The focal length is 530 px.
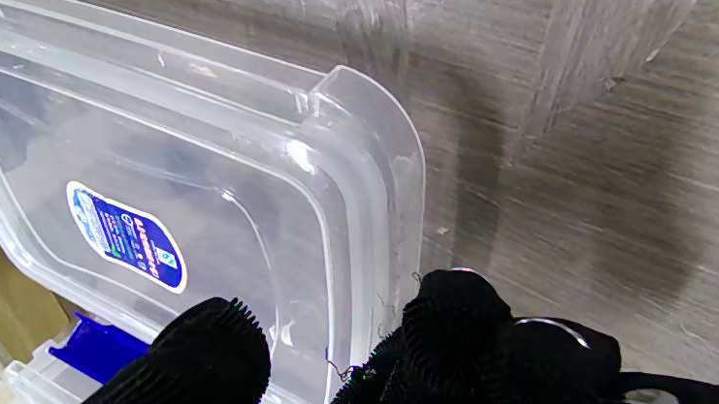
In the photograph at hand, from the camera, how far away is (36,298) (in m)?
0.371

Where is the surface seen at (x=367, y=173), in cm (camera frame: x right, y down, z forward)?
(0.2, -0.7, 13.5)

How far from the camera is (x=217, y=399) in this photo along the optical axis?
0.099m

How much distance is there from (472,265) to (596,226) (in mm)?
39

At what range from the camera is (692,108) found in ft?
0.341

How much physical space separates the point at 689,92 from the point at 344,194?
0.250 ft

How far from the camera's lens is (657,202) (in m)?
0.117

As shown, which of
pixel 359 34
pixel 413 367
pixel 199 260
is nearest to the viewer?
pixel 413 367

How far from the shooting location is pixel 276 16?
0.470 feet

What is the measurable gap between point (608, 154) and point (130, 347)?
25.9 centimetres

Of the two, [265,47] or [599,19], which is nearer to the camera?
[599,19]

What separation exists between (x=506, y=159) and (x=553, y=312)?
0.166 ft

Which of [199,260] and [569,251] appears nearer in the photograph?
[569,251]

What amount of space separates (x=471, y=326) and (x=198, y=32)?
11.6 centimetres

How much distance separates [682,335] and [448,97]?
0.086 metres

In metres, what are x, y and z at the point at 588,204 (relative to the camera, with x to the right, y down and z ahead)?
(0.055, 0.001, 0.126)

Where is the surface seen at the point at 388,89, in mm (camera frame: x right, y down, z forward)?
(7, -28, 137)

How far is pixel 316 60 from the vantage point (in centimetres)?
14.4

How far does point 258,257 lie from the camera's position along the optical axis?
0.179 m

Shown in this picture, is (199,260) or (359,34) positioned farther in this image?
(199,260)

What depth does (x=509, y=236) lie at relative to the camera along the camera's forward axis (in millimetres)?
144

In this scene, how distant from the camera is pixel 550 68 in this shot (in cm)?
11.4

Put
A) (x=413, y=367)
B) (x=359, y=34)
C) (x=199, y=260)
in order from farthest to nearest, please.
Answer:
(x=199, y=260)
(x=359, y=34)
(x=413, y=367)
